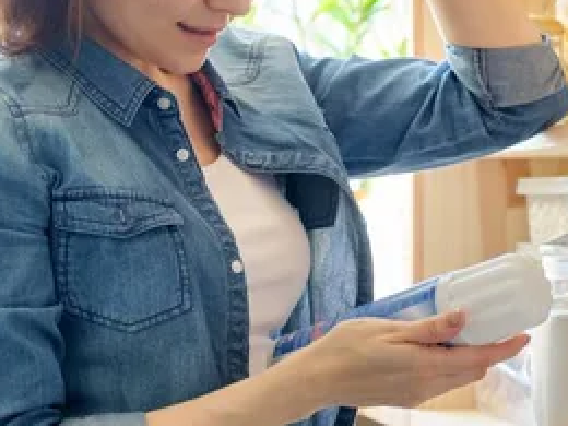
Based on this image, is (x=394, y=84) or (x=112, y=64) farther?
(x=394, y=84)

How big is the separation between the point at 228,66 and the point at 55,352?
0.35 meters

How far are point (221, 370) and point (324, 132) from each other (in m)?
0.25

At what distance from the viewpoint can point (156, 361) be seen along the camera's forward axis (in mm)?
1080

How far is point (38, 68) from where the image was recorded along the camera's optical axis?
1.13m

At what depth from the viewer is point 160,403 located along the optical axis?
1084 mm

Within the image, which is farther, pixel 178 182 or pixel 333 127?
pixel 333 127

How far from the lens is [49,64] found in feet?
3.72

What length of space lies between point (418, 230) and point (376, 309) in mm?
566

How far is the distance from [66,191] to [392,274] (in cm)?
104

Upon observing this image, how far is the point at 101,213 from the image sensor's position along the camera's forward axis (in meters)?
1.06

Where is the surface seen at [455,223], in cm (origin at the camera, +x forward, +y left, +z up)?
(168, -19, -1)

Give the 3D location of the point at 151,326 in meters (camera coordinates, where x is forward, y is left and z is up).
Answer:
(1.08, 0.09, -0.08)

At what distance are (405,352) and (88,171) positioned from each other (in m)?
0.26

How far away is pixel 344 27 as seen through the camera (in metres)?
2.56

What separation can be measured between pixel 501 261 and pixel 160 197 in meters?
0.25

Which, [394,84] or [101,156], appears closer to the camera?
[101,156]

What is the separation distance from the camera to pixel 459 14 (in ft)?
4.23

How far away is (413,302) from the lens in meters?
1.07

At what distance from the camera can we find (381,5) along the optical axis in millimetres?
2529

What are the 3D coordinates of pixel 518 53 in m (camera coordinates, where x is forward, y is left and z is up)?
(1.30, -0.20, 0.14)
